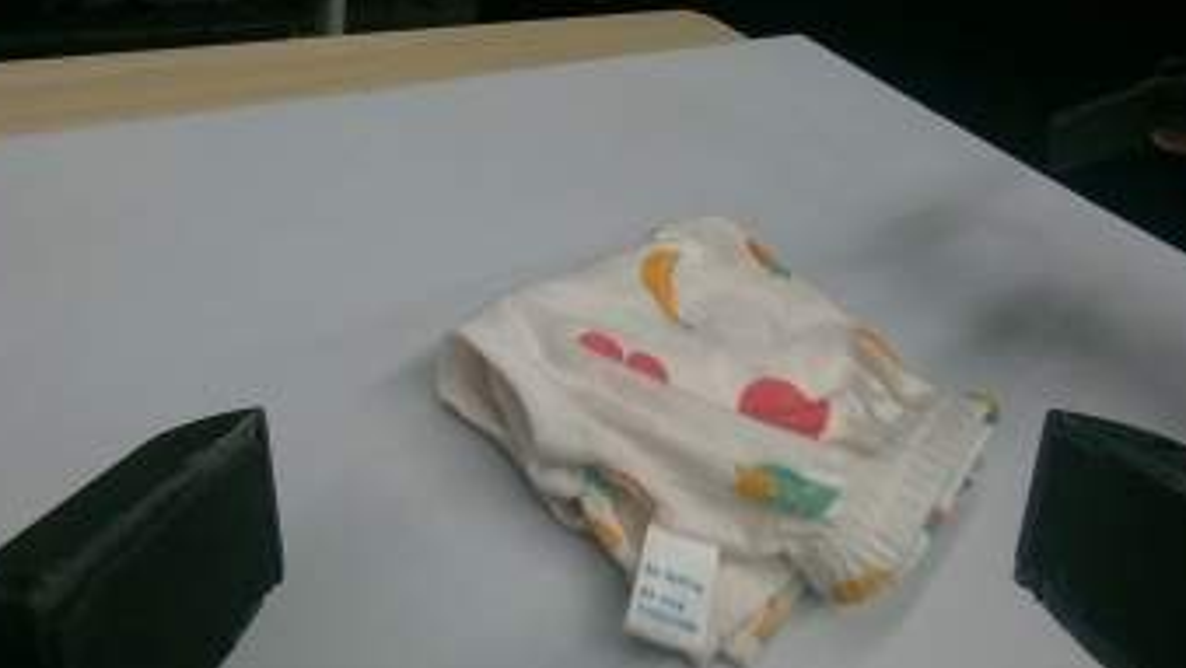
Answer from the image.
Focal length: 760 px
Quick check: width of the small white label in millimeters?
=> 20 millimeters
